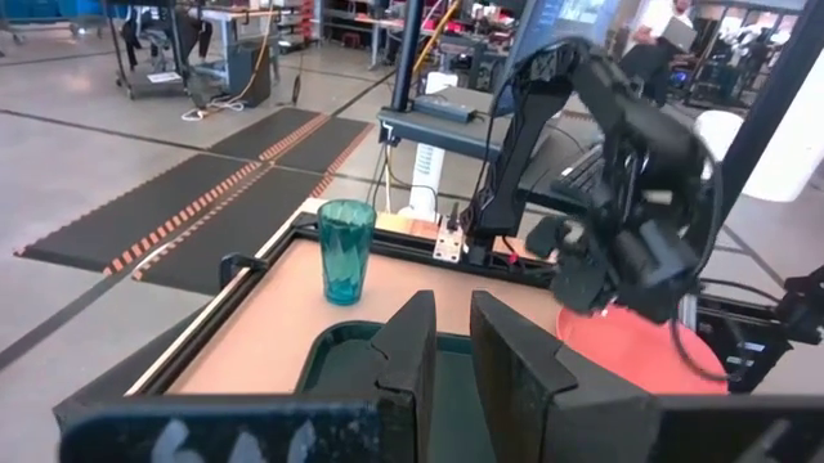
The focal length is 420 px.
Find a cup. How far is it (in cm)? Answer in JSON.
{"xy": [348, 216], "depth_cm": 70.2}
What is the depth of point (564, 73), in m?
0.528
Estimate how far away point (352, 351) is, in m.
0.640
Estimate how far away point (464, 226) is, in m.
0.818
